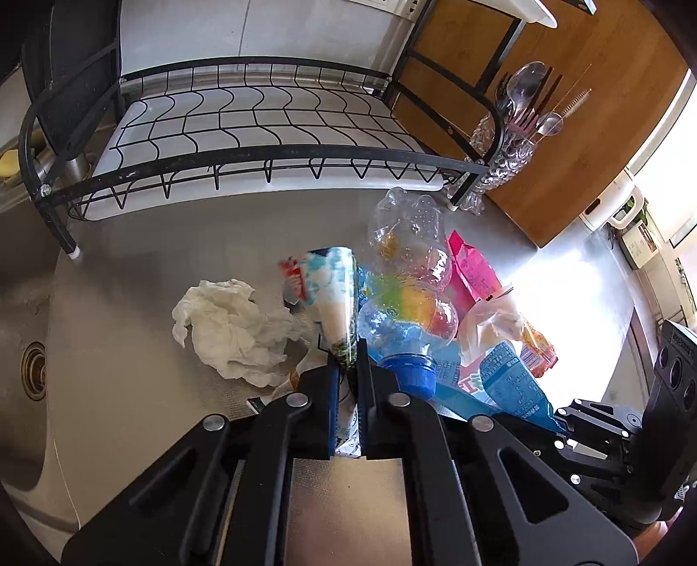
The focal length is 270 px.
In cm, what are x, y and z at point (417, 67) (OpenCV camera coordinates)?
(9.8, -30.9, 28.8)

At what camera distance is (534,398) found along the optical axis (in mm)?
111

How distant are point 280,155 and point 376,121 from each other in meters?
0.195

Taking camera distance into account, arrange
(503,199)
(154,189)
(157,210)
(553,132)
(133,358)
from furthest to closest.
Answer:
(503,199) > (553,132) > (157,210) > (154,189) > (133,358)

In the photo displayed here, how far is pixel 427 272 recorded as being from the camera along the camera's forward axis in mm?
146

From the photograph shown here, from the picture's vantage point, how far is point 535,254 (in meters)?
0.331

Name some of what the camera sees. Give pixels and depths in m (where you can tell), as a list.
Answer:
- steel counter [144, 270]: 0.154 m
- crumpled white tissue [227, 327]: 0.132 m
- wooden board [566, 109]
- blue cap [409, 375]: 0.115 m
- black dish rack [262, 139]: 0.205 m
- sink [26, 370]

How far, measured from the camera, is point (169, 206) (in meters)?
0.184

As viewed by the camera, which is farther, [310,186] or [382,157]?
[310,186]

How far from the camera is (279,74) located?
28.0 centimetres

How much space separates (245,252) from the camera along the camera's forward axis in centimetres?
18.8

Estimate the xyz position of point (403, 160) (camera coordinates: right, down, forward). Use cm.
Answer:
(4.1, -9.2, 18.7)

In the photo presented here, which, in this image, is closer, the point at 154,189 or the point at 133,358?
the point at 133,358

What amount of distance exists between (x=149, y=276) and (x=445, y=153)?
35.0 cm

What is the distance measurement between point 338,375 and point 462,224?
10.35 inches

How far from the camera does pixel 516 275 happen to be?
0.284 meters

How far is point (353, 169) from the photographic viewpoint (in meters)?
0.215

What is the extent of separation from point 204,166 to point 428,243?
5.63 inches
